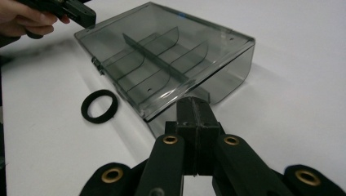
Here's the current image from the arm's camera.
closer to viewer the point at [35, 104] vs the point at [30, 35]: point at [35, 104]
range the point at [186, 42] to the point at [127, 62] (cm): 9
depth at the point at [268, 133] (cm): 15
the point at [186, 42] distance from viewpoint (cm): 25
